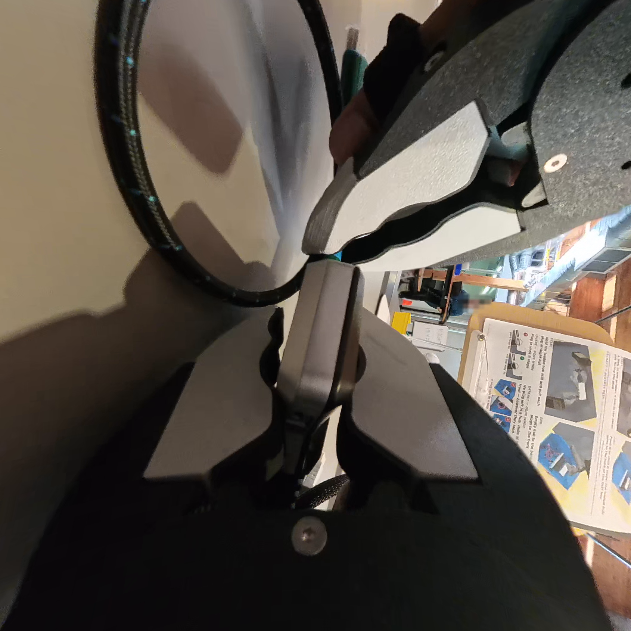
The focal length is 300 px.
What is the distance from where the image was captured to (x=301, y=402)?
0.067 metres

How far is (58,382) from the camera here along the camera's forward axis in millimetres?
71

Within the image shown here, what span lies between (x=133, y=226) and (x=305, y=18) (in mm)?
131

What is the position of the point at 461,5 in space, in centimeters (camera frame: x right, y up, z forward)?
(4.2, 8.8, 9.1)

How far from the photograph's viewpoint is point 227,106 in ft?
0.351

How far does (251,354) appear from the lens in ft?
0.317

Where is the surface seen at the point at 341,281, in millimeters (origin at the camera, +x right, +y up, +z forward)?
(6, 8, 74)

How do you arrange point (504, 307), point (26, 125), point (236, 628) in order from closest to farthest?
1. point (236, 628)
2. point (26, 125)
3. point (504, 307)

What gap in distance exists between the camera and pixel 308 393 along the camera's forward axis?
66 mm

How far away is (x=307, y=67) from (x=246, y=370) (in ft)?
0.493

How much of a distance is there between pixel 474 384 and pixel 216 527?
527mm

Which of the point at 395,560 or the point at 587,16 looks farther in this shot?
the point at 587,16

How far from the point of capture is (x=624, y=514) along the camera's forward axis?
1.495 feet

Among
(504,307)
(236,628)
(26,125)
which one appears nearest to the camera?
(236,628)

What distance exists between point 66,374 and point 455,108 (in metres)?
0.127

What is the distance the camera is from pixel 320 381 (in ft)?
0.216

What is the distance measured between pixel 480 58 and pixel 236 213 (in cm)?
8.8

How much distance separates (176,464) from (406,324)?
2050mm

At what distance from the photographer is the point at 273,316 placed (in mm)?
118

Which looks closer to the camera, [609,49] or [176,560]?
[176,560]

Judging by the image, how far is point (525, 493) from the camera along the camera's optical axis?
0.058 metres

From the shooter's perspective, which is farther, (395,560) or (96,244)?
(96,244)

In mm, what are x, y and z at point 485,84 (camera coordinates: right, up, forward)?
(47, 63, 86)
